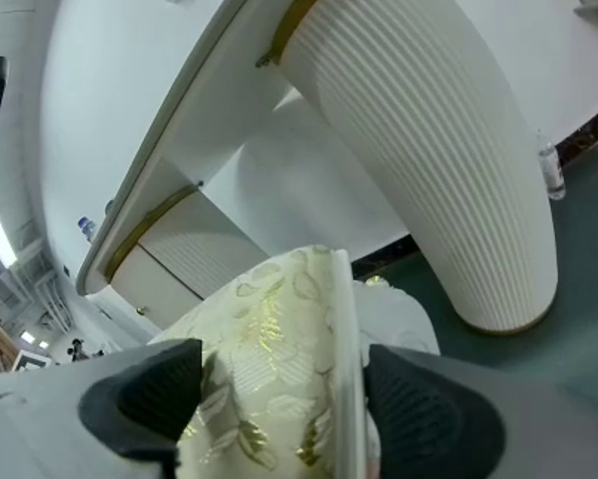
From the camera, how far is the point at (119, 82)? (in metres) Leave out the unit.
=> 0.562
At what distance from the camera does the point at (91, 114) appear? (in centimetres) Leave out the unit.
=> 65.6
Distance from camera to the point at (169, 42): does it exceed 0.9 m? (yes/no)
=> No
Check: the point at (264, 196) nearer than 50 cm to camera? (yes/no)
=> No
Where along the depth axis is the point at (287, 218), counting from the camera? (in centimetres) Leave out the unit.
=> 73.2
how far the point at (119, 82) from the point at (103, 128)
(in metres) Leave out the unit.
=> 0.241
